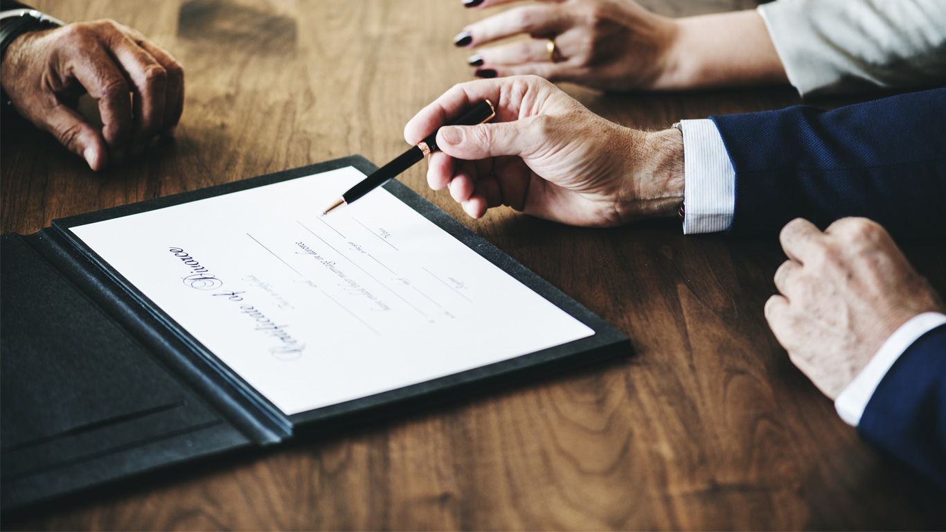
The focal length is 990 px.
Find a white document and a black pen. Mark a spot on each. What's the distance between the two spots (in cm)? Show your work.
White document: at (325, 289), depth: about 53.7 cm
Black pen: at (413, 156), depth: about 62.1 cm
Offset in the image plane: about 9.1 cm
Depth offset = 62.1 - 53.7 = 8.4 cm
Total distance = sqrt(offset in the image plane^2 + depth offset^2) = sqrt(9.1^2 + 8.4^2) = 12.4 cm
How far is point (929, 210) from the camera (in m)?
0.603
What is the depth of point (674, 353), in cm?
52.1
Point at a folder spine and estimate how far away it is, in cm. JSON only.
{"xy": [163, 340], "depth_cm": 50.0}
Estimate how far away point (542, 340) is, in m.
0.507
